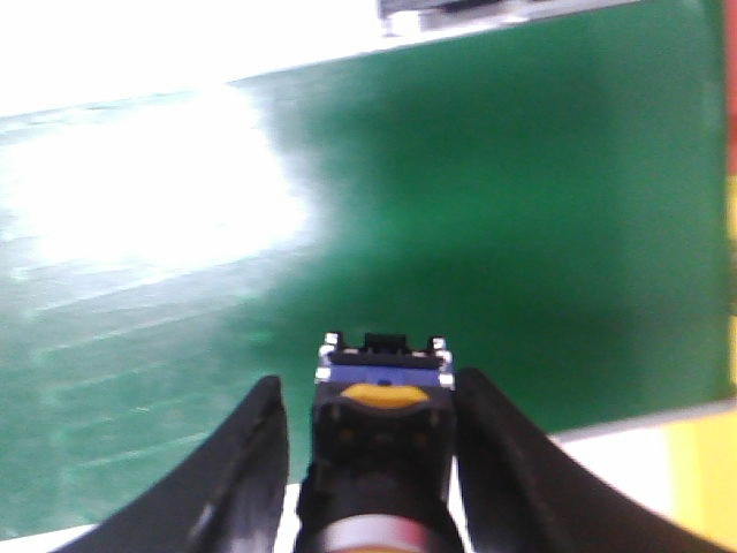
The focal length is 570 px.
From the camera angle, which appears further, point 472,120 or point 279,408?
point 472,120

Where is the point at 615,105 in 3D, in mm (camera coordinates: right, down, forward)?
(83, -52, 189)

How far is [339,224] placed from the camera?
191 millimetres

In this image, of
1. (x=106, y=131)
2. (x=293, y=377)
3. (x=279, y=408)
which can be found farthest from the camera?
(x=293, y=377)

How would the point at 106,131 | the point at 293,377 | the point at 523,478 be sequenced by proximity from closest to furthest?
the point at 523,478 < the point at 106,131 < the point at 293,377

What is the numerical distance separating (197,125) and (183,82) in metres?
0.01

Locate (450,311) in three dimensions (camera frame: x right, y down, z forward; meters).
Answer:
(0.030, 0.017, 0.200)

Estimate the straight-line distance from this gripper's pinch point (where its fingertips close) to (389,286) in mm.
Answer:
84

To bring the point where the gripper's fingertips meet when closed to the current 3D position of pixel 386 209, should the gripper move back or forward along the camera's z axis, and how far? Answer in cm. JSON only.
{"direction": "forward", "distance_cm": 7.5}

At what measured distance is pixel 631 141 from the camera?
0.631 ft

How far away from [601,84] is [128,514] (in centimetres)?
18.2

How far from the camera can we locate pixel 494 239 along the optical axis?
196mm

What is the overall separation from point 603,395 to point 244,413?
158mm

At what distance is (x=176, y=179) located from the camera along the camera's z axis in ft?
0.60

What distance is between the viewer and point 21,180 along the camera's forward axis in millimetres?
182

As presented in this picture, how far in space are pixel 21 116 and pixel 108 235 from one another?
0.145 feet

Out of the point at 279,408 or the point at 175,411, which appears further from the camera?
the point at 175,411

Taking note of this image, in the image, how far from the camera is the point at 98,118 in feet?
0.59

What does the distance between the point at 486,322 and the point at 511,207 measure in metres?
0.04

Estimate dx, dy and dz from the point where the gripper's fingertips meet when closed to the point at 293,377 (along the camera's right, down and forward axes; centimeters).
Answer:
(-2.8, 0.8, 8.4)

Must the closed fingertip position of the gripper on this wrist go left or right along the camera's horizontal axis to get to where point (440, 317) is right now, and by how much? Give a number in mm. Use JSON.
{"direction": "right", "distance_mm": 24}

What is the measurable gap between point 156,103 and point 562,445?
0.606 feet

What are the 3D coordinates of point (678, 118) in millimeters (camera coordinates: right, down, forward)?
(105, -49, 192)

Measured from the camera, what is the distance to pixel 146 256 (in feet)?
0.62

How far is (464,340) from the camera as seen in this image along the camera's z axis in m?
0.20

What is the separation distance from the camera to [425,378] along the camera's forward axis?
112 millimetres

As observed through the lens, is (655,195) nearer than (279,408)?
No
